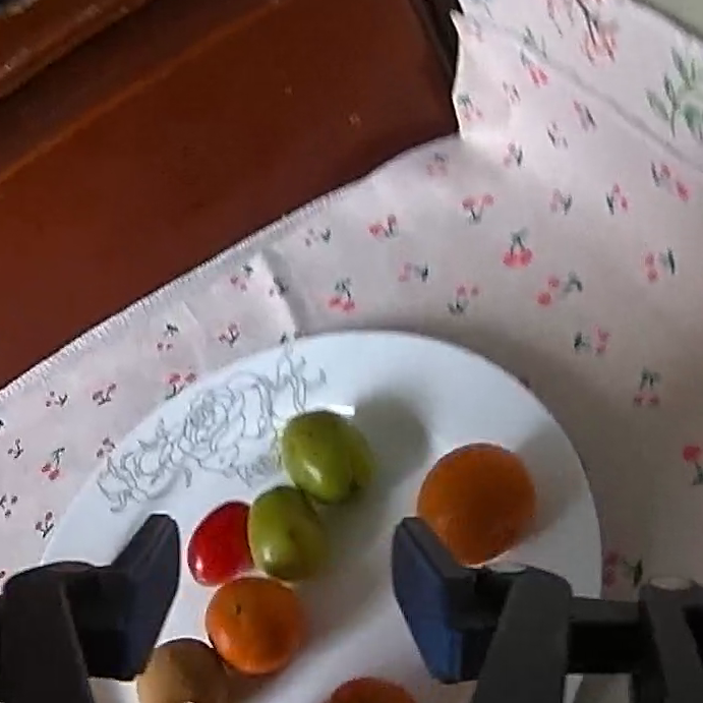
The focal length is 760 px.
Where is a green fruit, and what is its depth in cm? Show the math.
Pixel: (327, 459)
Edge pixels: (301, 415), (350, 496)
Span in pixels = √((350 - 301)² + (496 - 415)²) = 95 px
Real span ≈ 3.1 cm
Depth = focal length × real span / span in pixels = 760 × 3.1 / 95 = 24.8 cm
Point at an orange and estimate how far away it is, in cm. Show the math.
Pixel: (252, 620)
Edge pixels: (212, 643), (303, 607)
Span in pixels = √((303 - 212)² + (643 - 607)²) = 98 px
Real span ≈ 2.9 cm
Depth = focal length × real span / span in pixels = 760 × 2.9 / 98 = 22.5 cm
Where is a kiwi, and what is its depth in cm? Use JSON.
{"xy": [185, 679], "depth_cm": 20.7}
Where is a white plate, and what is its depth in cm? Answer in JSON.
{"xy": [422, 399], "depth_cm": 25.7}
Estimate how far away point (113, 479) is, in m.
0.299
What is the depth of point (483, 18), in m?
0.290
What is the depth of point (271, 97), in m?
0.332
